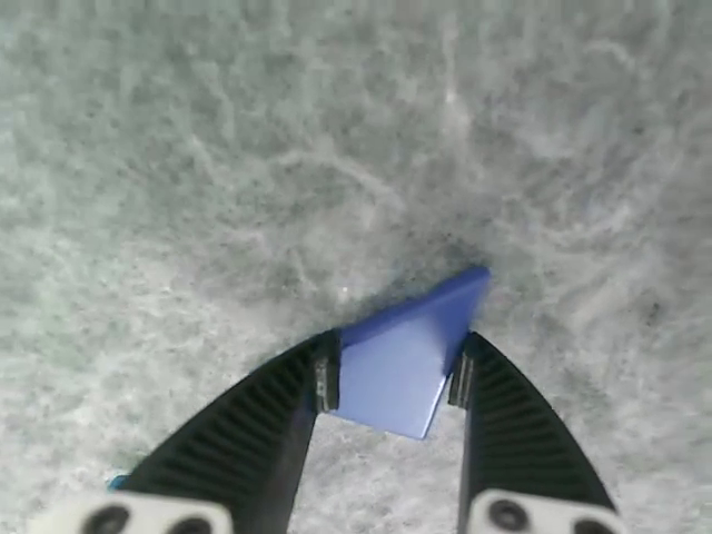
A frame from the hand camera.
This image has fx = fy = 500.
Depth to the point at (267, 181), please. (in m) 0.106
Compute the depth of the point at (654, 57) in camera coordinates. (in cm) 9.0
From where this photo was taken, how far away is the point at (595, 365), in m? 0.122
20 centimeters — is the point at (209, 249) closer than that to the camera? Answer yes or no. Yes
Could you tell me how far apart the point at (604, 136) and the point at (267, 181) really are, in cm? 6.7
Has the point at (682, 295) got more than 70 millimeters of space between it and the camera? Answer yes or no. Yes
